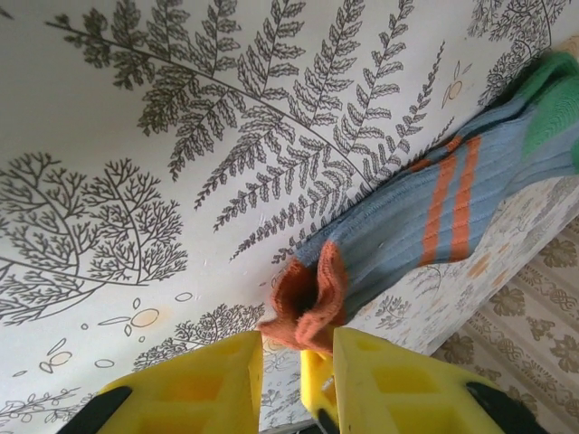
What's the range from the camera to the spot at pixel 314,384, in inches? 7 inches
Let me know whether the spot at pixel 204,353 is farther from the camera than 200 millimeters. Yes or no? No
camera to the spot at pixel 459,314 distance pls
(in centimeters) 56 centimeters
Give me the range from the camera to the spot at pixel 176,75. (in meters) 0.07 meters
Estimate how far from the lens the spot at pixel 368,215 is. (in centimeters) 15 centimeters
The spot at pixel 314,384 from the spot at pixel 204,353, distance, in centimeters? 11 centimeters
